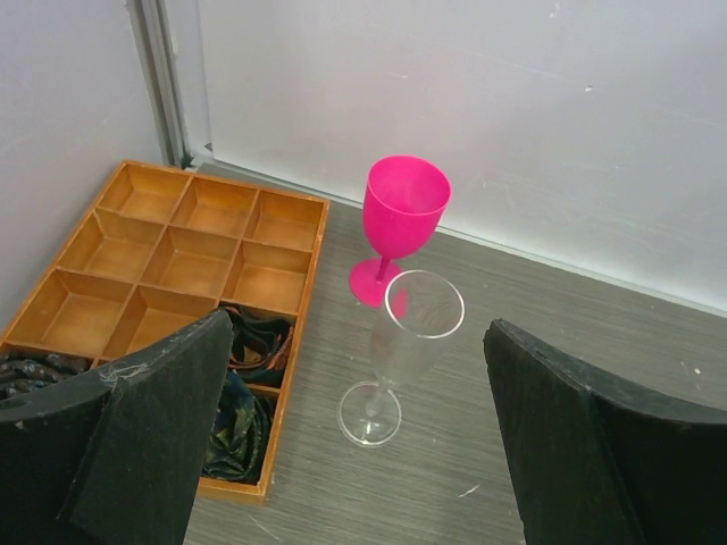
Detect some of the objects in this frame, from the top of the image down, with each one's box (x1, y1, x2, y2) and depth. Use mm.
pink goblet: [349, 156, 451, 308]; 489 mm
wooden compartment tray: [1, 161, 328, 504]; 484 mm
clear champagne flute: [337, 270, 465, 447]; 329 mm
dark folded cloth: [223, 304, 293, 387]; 435 mm
dark folded cloth: [0, 350, 91, 400]; 364 mm
dark folded cloth: [202, 370, 275, 484]; 356 mm

